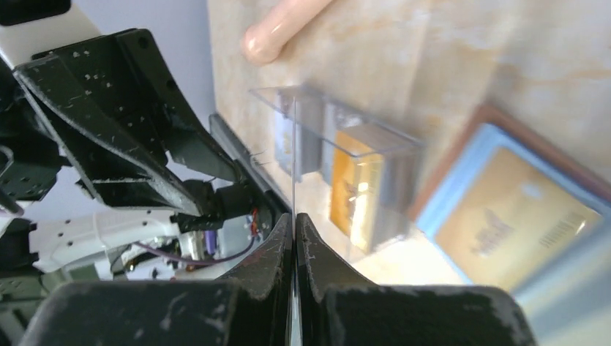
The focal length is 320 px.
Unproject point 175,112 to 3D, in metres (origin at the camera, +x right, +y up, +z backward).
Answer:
(-0.089, 0.042, -0.217)

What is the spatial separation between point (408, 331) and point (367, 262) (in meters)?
0.310

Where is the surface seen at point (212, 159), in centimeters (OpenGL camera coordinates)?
(-6.5, 0.9, -22.1)

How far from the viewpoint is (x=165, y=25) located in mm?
658

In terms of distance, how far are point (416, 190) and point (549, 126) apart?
0.335 feet

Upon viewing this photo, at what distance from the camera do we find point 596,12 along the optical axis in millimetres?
134

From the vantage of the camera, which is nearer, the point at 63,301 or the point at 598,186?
the point at 63,301

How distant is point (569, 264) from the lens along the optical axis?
15.3 cm

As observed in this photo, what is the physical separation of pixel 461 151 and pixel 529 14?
81 millimetres

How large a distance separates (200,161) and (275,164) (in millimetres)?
265

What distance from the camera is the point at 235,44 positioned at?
537 millimetres

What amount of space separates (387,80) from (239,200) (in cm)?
40.3

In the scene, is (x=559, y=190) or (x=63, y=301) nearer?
(x=63, y=301)

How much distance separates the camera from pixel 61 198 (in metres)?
0.715

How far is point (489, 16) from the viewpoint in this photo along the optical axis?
0.171m

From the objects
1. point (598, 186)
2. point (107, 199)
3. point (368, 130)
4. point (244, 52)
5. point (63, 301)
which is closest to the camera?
point (63, 301)

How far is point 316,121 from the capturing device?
32.8 centimetres

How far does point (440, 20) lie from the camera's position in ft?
0.646

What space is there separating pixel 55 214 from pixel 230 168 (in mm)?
737

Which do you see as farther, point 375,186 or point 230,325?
point 375,186

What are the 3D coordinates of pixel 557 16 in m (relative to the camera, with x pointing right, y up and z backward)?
(0.116, 0.072, -0.145)

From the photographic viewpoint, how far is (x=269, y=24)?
1.080ft

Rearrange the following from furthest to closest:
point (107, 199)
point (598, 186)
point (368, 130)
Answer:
point (368, 130), point (107, 199), point (598, 186)
